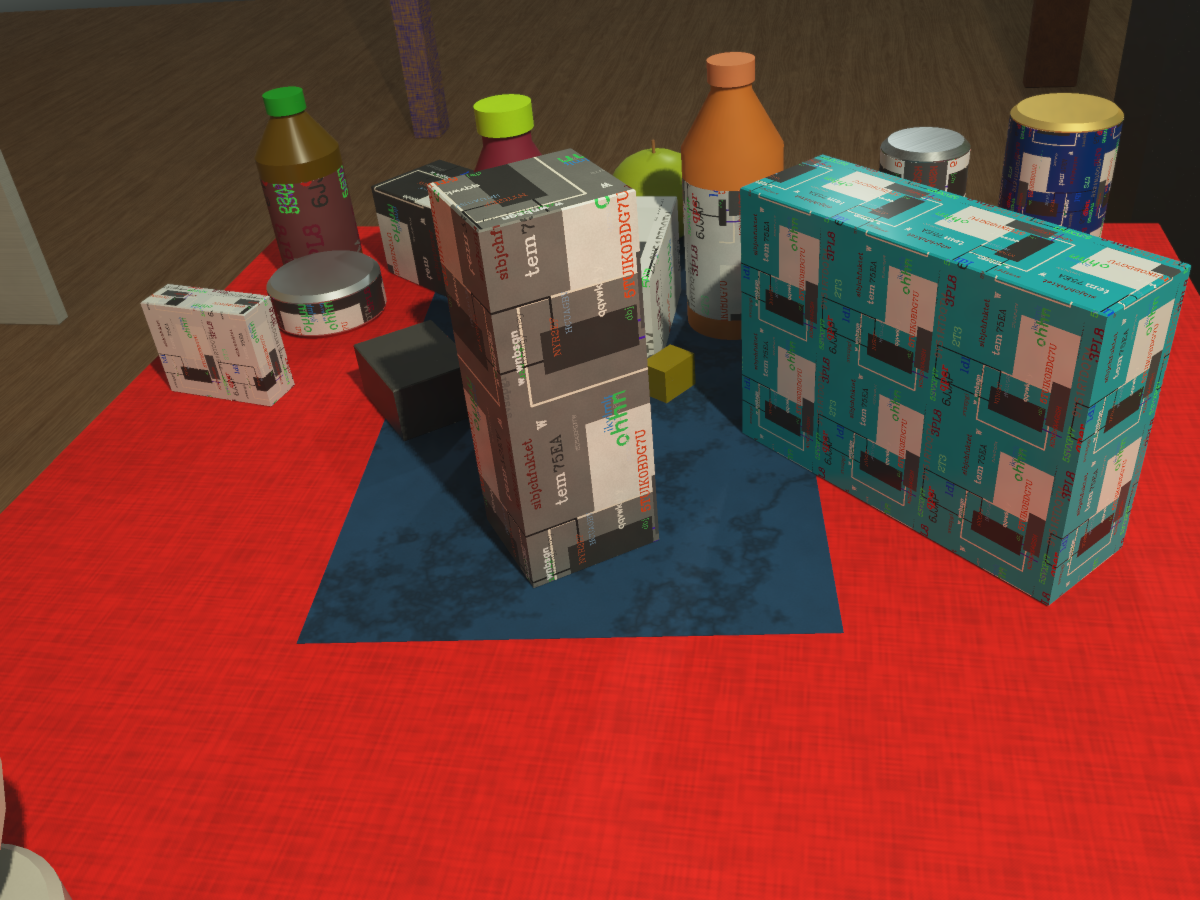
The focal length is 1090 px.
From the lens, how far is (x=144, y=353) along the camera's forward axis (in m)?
2.35

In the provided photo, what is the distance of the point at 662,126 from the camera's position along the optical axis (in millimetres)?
3277

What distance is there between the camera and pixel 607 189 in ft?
1.56

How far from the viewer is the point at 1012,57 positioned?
3.55 metres

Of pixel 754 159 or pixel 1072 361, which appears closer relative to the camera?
pixel 1072 361

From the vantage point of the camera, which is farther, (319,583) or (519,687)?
(319,583)

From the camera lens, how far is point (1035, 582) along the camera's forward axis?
521 mm

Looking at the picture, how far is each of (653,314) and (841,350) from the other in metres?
0.17

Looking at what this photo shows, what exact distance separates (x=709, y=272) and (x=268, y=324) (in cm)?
29.4

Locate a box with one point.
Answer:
(552, 356)

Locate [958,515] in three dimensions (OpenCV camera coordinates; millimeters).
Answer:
(178, 33, 544)

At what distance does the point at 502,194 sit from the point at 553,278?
0.04 metres

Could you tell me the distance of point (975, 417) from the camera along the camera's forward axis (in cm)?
50.8

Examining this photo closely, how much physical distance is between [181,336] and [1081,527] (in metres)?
0.56

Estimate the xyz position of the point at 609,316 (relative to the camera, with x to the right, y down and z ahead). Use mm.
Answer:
(4, -61, 499)

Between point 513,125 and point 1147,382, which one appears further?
point 513,125

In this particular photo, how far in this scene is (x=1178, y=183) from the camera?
2.02 m

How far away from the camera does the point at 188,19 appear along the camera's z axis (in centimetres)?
504.2
